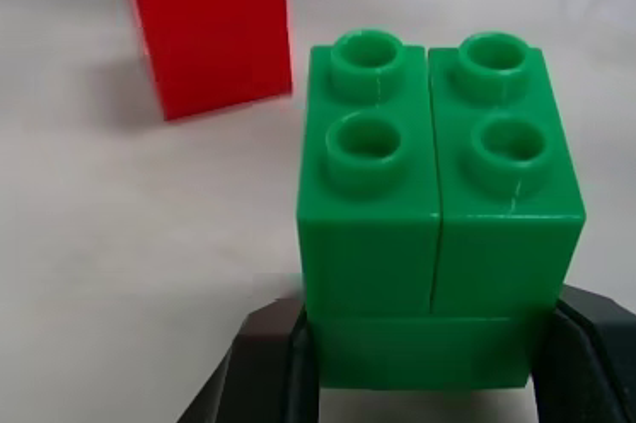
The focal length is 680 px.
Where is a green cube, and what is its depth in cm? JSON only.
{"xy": [367, 200], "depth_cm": 7.9}
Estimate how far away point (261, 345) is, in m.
0.083
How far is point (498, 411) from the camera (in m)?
0.101
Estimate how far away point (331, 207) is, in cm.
7.9
